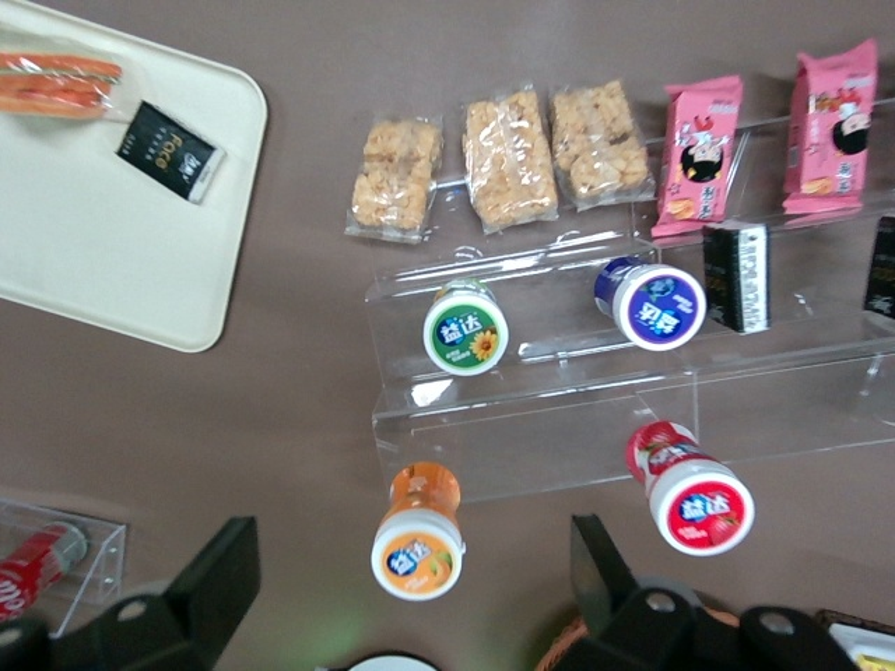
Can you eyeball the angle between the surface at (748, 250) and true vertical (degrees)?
84
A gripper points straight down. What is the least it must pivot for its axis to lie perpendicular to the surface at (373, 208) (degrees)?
12
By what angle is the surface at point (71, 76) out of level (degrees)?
74
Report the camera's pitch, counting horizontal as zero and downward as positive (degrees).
77
